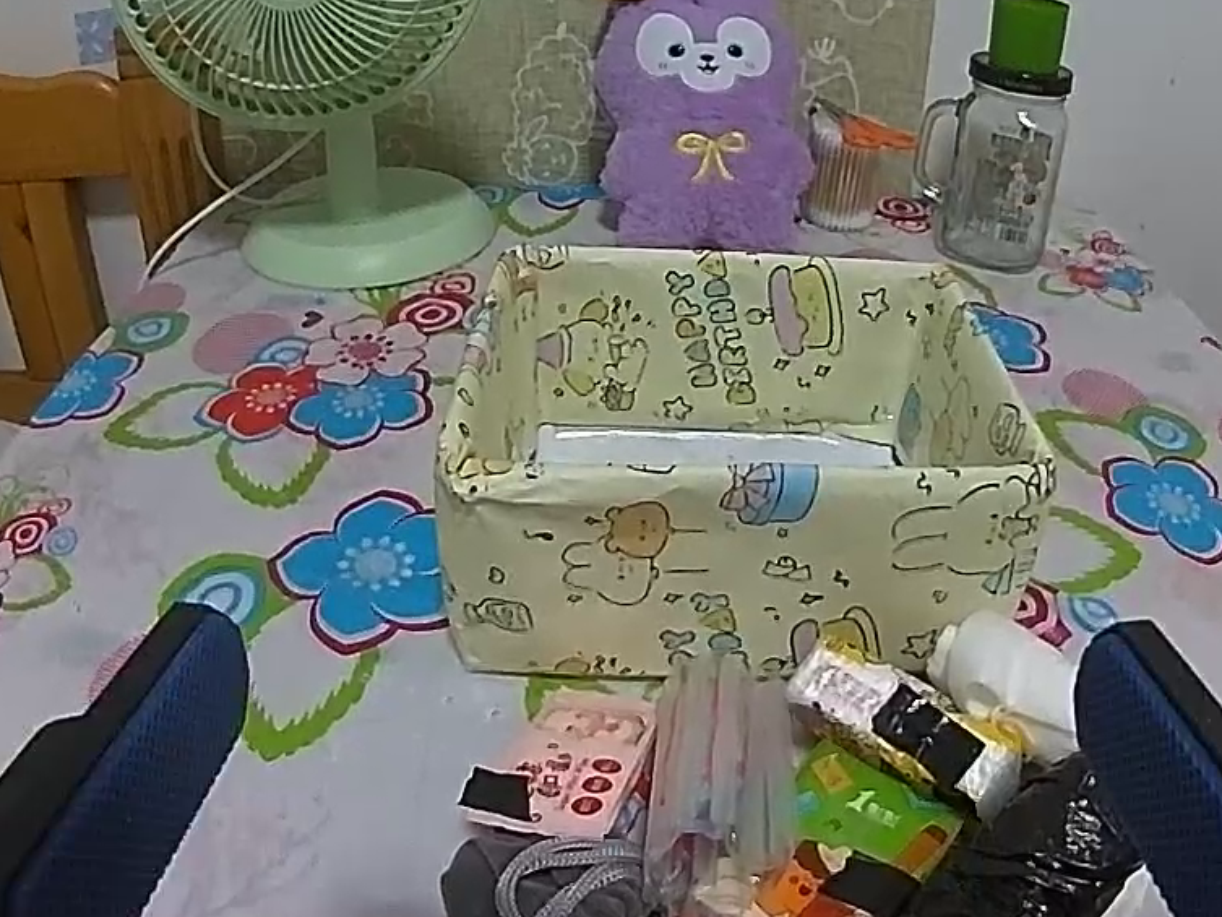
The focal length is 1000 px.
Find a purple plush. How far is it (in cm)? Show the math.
Pixel: (698, 101)
Opposite edges: (603, 112), (796, 97)
Span in the image = sqrt((796 - 603)**2 + (112 - 97)**2) = 194 px
True span ~ 13.2 cm
Distance = focal length * true span / span in the image = 1000 * 13.2 / 194 = 68.0 cm
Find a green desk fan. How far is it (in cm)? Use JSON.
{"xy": [307, 4], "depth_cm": 48.8}
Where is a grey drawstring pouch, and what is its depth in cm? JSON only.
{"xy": [557, 904], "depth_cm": 22.8}
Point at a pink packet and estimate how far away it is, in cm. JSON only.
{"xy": [567, 768], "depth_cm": 27.6}
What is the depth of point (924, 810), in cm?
26.8
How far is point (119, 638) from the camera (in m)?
0.340
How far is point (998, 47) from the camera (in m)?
0.623
